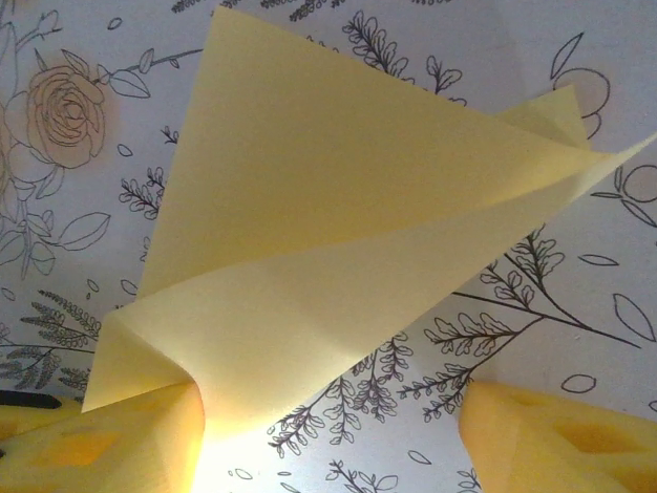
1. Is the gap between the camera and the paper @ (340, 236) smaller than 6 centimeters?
No
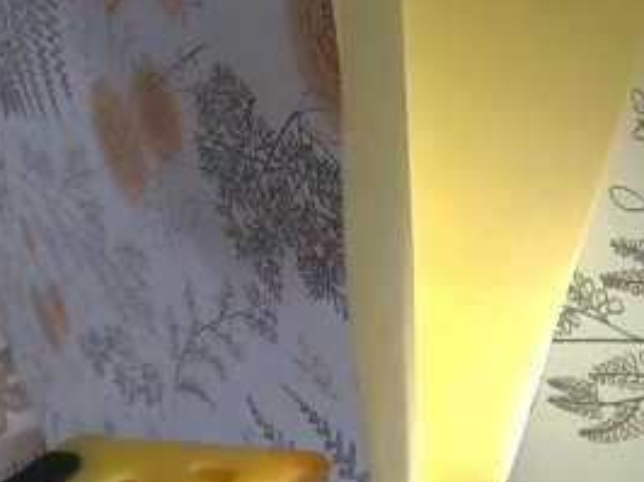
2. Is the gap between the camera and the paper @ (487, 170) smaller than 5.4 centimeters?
No
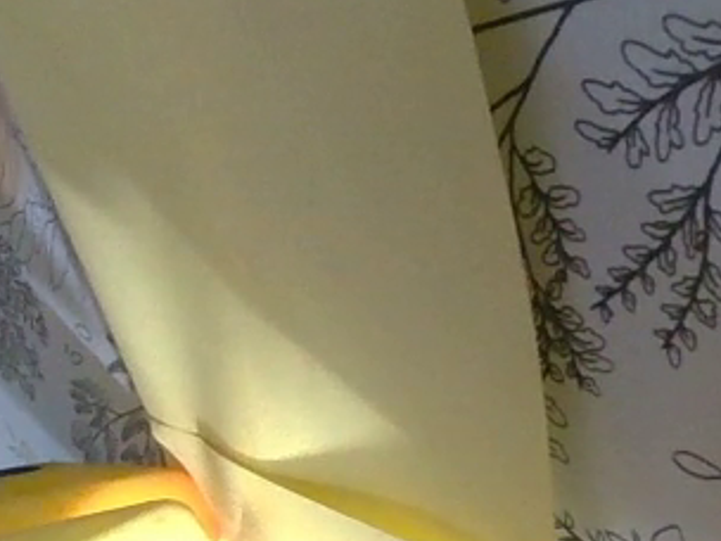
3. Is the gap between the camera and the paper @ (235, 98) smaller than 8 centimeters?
No
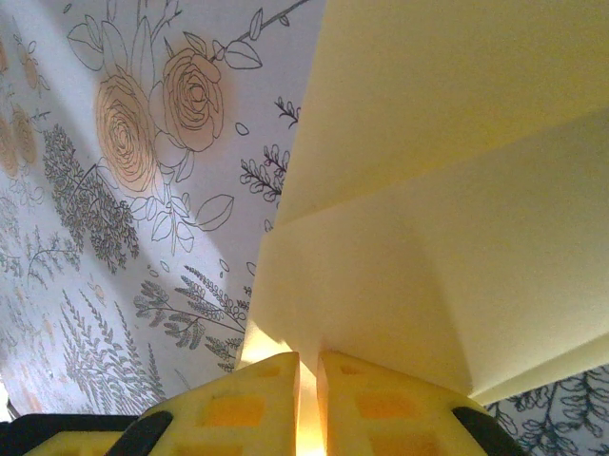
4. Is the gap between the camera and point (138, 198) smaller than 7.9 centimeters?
No
